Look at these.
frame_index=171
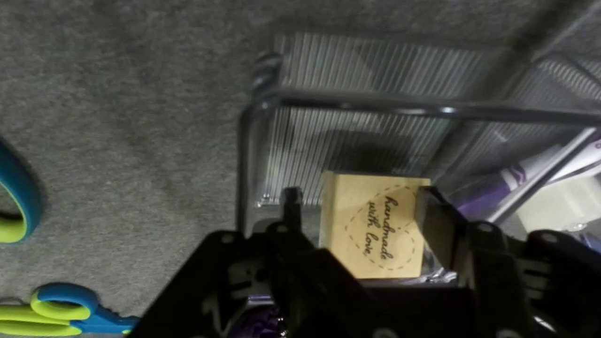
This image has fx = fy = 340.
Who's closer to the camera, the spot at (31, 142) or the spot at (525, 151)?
spot at (31, 142)
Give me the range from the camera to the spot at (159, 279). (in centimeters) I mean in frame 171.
26.4
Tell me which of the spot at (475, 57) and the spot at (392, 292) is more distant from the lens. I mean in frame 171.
spot at (475, 57)
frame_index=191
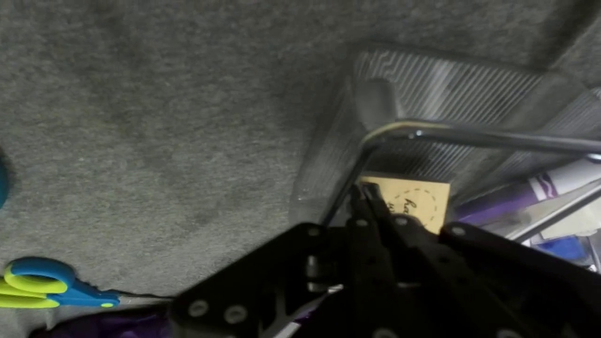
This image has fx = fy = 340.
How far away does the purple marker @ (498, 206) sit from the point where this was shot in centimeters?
22.4
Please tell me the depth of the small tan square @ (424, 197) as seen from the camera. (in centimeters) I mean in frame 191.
18.1
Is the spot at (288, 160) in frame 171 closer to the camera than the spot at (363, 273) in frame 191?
no
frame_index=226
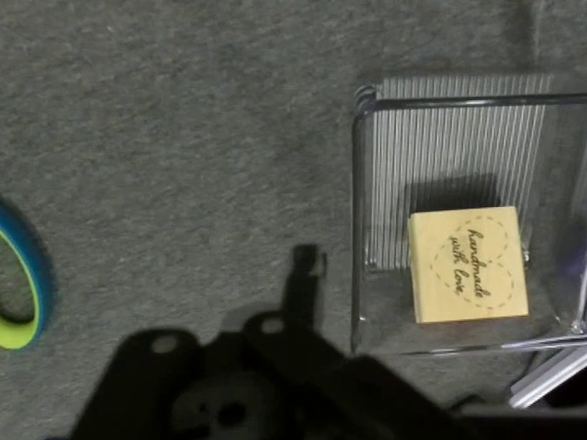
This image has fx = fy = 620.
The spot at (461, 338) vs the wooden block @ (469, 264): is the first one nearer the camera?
no
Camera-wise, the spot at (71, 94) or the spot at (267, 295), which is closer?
spot at (71, 94)
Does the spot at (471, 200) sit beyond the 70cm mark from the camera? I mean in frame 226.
no
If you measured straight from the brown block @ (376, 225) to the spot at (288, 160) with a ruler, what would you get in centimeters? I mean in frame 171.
5.3
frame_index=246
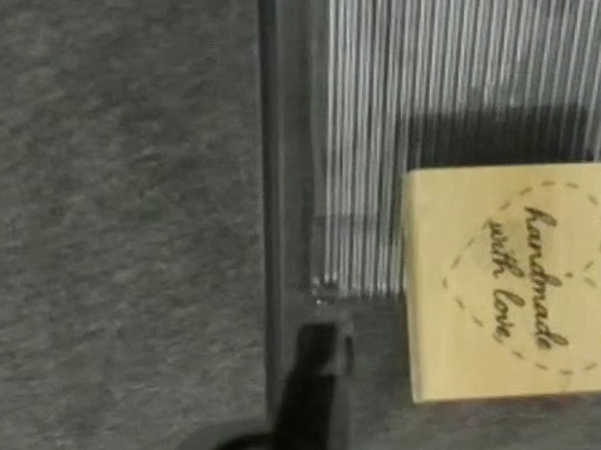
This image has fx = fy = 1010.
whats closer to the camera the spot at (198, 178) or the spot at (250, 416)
spot at (198, 178)
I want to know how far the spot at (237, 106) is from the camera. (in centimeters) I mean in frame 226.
27.7
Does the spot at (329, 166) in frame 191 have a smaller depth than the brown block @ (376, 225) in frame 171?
no
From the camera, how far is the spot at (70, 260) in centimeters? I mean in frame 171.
23.2
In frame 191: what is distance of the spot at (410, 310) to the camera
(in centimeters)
8.5
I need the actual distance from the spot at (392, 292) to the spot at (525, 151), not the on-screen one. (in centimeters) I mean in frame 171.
13.6
